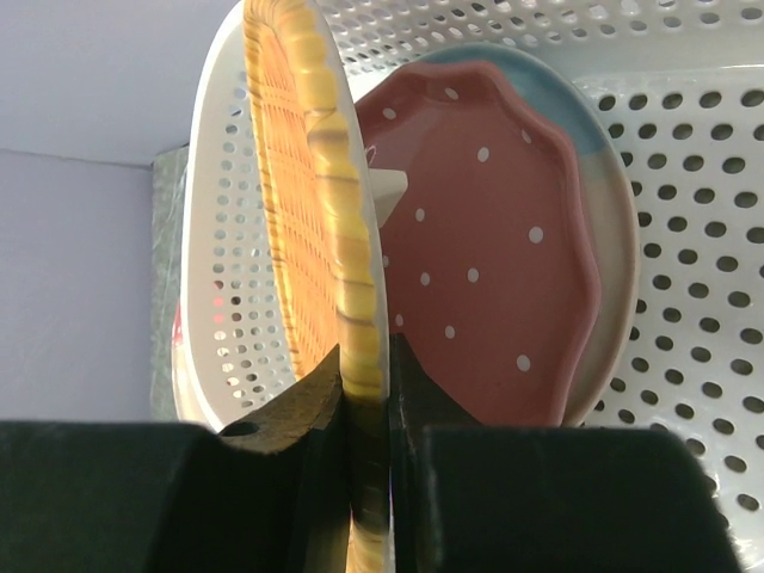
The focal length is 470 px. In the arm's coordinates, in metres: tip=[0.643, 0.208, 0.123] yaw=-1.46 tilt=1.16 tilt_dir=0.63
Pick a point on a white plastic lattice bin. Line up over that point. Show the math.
White plastic lattice bin: pixel (670, 71)
Going straight down, the gripper lands at: (504, 333)
Offset right in the picture ~ 0.059 m
Offset up in the picture ~ 0.095 m
Picture right, in the arm's axes = (cos(yaw), sin(yaw)) = (cos(-1.46), sin(-1.46)) = (0.111, -0.994)
Picture up, in the arm's axes = (-sin(yaw), cos(yaw)) = (0.994, 0.111)
Move = offset right * picture right + offset up * picture up = 0.059 * (0.111, -0.994) + 0.095 * (0.994, 0.111) = (0.101, -0.048) m
New position = tip + move = (0.643, 0.208) + (0.101, -0.048) = (0.744, 0.160) m
Distance to move = sqrt(0.101**2 + (-0.048)**2) = 0.112 m
Lined up already (within 0.02 m)? 0.112 >= 0.02, so no
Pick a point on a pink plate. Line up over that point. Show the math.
Pink plate: pixel (492, 277)
Going straight down, the gripper lands at: (504, 333)
Offset right in the picture ~ -0.006 m
Offset up in the picture ~ 0.023 m
Picture right, in the arm's axes = (cos(yaw), sin(yaw)) = (cos(-1.46), sin(-1.46)) = (0.111, -0.994)
Picture up, in the arm's axes = (-sin(yaw), cos(yaw)) = (0.994, 0.111)
Move = offset right * picture right + offset up * picture up = -0.006 * (0.111, -0.994) + 0.023 * (0.994, 0.111) = (0.022, 0.009) m
New position = tip + move = (0.643, 0.208) + (0.022, 0.009) = (0.665, 0.217) m
Distance to move = sqrt(0.022**2 + 0.009**2) = 0.024 m
Lined up already (within 0.02 m)? 0.024 >= 0.02, so no
